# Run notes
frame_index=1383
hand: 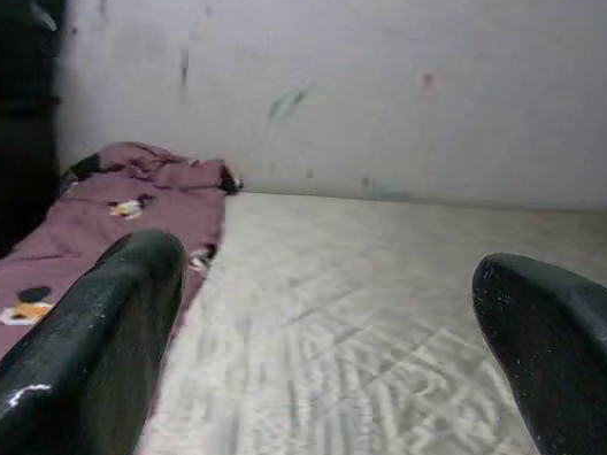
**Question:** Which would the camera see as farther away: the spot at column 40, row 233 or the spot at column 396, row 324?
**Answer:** the spot at column 40, row 233

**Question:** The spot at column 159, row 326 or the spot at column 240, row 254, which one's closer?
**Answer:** the spot at column 159, row 326

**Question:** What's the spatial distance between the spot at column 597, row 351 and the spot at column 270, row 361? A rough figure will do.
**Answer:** 71 centimetres

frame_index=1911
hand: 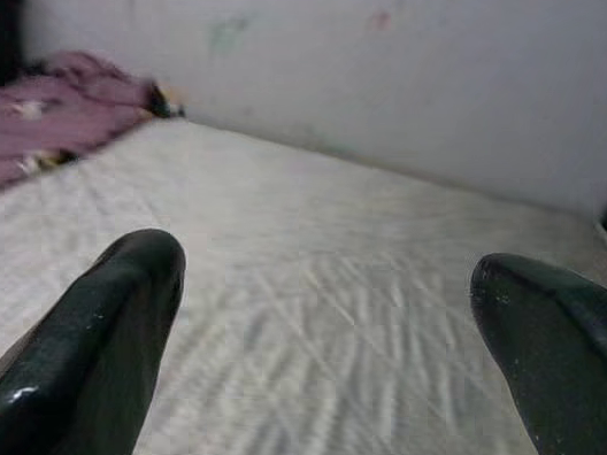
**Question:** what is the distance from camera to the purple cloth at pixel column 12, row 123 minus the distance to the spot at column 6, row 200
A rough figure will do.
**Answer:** 25 centimetres

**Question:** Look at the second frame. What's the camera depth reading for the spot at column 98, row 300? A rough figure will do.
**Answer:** 7 centimetres

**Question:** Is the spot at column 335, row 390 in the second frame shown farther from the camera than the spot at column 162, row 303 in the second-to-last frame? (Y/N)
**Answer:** Y

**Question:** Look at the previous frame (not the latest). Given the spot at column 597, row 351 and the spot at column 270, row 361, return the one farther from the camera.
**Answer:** the spot at column 270, row 361

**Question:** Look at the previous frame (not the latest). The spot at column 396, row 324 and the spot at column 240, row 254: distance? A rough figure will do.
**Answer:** 40 centimetres

